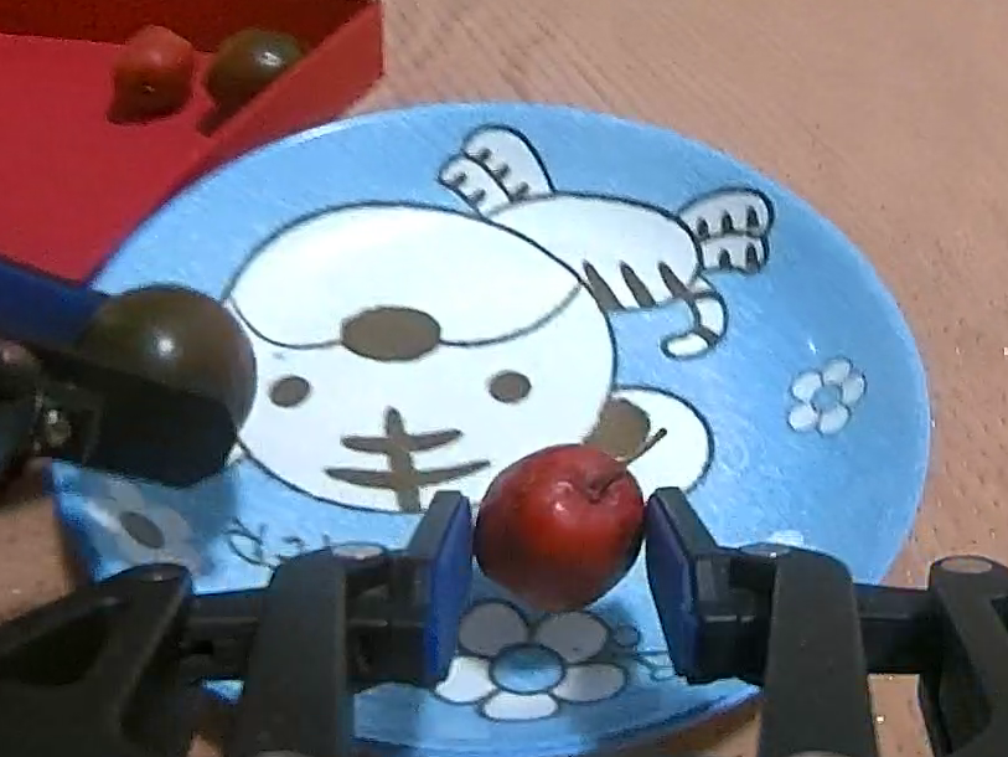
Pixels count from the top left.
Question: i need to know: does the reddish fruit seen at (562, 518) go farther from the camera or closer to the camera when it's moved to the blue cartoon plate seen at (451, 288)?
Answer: farther

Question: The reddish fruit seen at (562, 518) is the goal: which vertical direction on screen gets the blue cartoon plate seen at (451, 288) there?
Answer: down

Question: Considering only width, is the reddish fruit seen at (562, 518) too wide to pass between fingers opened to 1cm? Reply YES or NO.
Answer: YES

